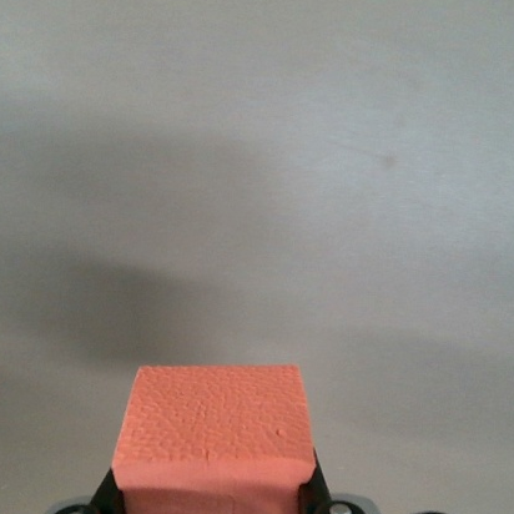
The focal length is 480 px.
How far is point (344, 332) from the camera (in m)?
0.32
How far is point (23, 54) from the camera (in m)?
0.28
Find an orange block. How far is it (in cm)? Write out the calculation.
Location: (212, 464)
Edge pixels: (116, 477), (308, 477)
Size in the image = 308 - 116 = 192 px
Actual size ≈ 5.2 cm
Depth = focal length × actual size / size in the image = 480 × 5.2 / 192 = 13.0 cm
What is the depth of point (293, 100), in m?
0.28
